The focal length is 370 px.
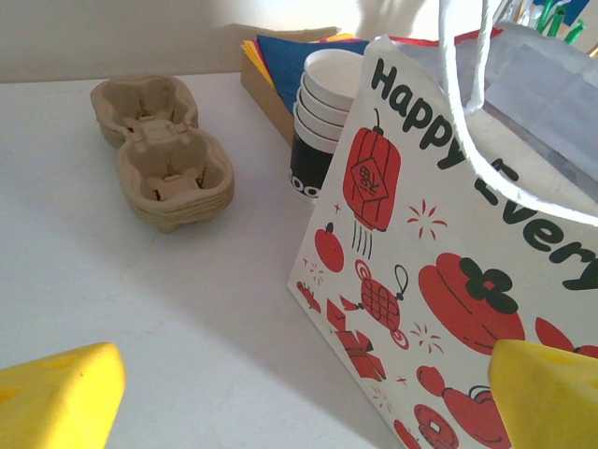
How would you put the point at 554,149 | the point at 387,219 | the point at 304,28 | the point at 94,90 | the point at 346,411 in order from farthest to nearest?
the point at 304,28
the point at 94,90
the point at 346,411
the point at 554,149
the point at 387,219

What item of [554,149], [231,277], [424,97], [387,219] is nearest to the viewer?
[424,97]

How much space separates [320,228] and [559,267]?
16.5cm

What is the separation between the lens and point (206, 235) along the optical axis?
401 millimetres

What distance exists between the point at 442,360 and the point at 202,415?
195 mm

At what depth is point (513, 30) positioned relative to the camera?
23.2 centimetres

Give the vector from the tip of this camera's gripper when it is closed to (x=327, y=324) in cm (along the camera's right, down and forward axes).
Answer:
(2.4, 5.5, 23.6)

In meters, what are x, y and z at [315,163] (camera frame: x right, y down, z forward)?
(0.017, -0.066, 0.401)

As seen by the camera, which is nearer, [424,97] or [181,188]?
[424,97]

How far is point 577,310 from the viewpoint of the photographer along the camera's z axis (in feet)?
0.466

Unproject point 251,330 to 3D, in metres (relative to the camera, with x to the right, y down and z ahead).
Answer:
(-0.045, 0.100, 0.345)

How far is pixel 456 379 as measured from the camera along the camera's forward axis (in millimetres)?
213

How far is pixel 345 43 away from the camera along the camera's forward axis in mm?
593

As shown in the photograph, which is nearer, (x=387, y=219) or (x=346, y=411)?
(x=387, y=219)

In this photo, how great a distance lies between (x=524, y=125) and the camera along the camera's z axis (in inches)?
9.56

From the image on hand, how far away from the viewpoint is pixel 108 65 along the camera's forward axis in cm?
55.1

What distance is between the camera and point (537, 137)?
23.9 cm

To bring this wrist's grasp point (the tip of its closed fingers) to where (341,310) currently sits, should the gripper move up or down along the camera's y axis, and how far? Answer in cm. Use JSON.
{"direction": "down", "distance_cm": 3.5}

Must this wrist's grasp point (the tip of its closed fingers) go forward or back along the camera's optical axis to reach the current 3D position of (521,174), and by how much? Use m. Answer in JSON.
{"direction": "forward", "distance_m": 0.047}

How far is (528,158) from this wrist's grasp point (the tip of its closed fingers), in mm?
116

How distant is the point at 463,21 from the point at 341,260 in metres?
0.715

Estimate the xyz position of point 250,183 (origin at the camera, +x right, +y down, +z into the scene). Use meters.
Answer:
(-0.061, -0.050, 0.460)

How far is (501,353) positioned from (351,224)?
158mm

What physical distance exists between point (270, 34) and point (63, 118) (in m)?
0.344

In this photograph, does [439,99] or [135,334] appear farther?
[135,334]

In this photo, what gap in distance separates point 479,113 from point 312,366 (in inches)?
10.28

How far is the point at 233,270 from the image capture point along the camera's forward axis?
38.0 centimetres
